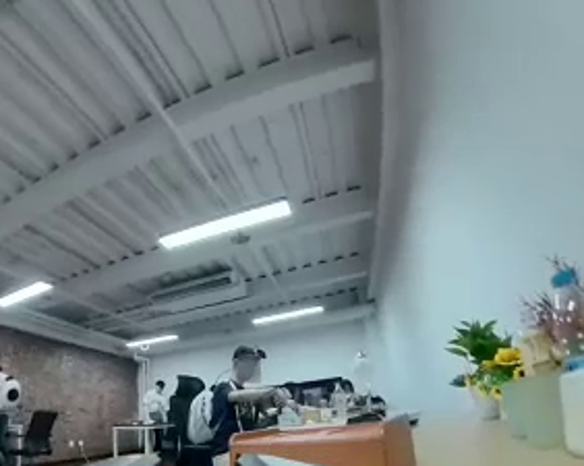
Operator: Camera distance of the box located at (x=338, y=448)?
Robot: 0.326 m
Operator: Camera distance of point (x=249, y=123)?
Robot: 2.679 m
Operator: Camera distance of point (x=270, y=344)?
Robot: 5.351 m
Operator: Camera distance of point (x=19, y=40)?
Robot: 1.469 m
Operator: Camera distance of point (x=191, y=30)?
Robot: 1.903 m
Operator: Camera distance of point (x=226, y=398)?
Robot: 1.974 m
